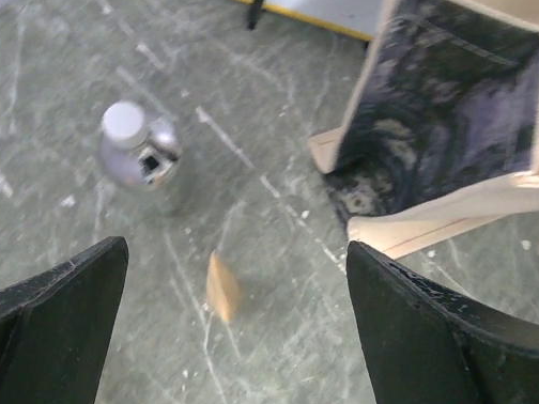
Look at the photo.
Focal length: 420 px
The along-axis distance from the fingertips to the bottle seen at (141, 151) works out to 0.16 meters.
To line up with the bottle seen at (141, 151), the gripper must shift left.
